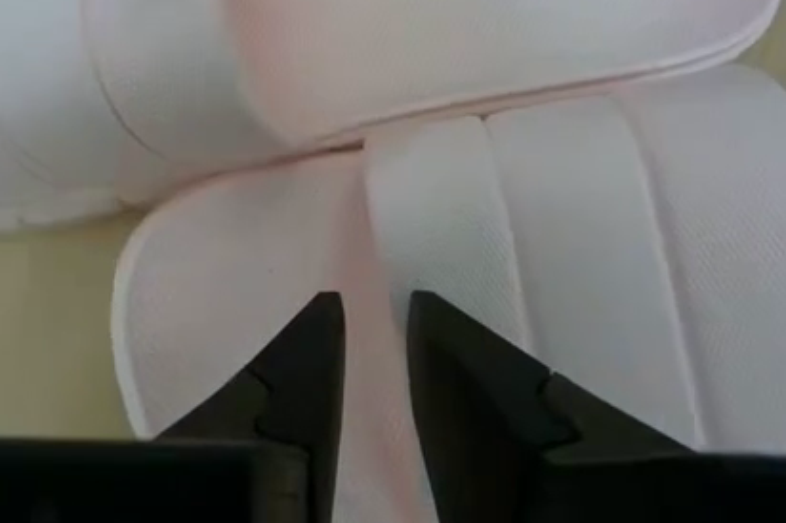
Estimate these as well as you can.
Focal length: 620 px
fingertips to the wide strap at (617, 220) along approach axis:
0.7 cm
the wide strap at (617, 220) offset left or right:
Right by 4.6 cm
